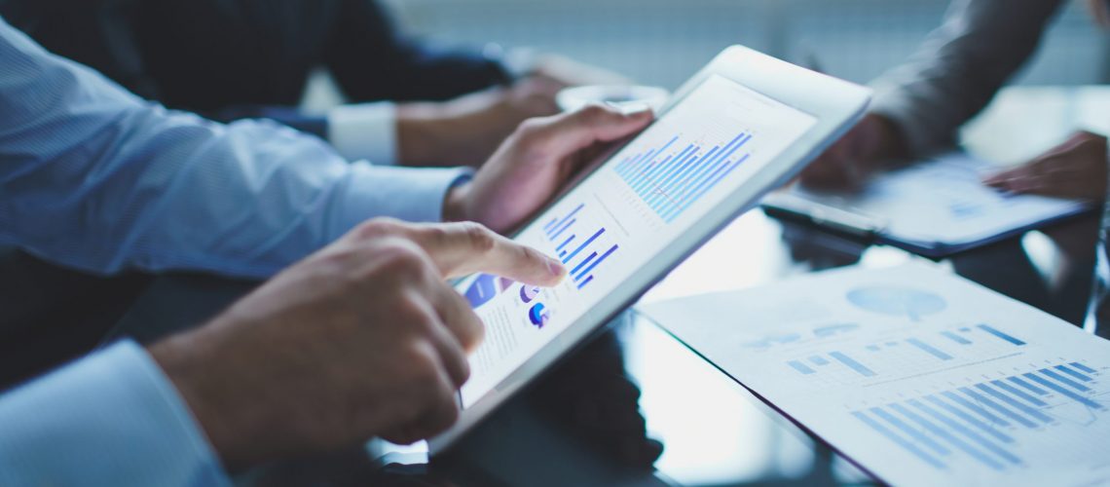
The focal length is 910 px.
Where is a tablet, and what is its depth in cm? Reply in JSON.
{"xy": [648, 213], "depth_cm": 38.1}
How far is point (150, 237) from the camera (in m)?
0.529
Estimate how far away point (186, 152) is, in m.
0.536
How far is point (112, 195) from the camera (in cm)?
52.7
